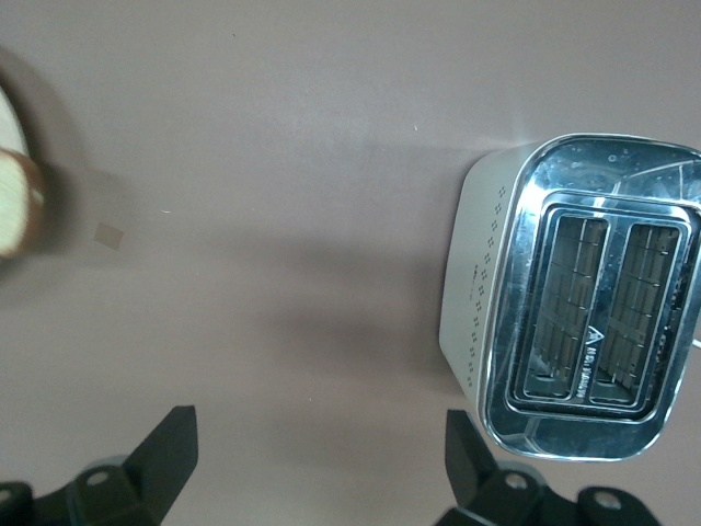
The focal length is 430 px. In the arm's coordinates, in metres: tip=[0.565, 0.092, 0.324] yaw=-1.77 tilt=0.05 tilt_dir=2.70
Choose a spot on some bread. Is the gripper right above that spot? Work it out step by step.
Bread: at (20, 175)
Where the gripper would land: (344, 270)
Error right in the picture ≈ -0.322 m
Error up in the picture ≈ 0.108 m
Picture right, in the arm's axes = (cos(yaw), sin(yaw)) = (cos(-1.77), sin(-1.77)) = (-0.198, -0.980)
Picture up, in the arm's axes = (-sin(yaw), cos(yaw)) = (0.980, -0.198)
Move = error right × picture right + error up × picture up = -0.322 × (-0.198, -0.980) + 0.108 × (0.980, -0.198) = (0.170, 0.294) m
Target = tip + move = (0.565, 0.092) + (0.170, 0.294) = (0.735, 0.386) m
Distance to move = √(0.170² + 0.294²) = 0.340 m
Lined up (within 0.02 m)? 0.340 ≥ 0.02, so no
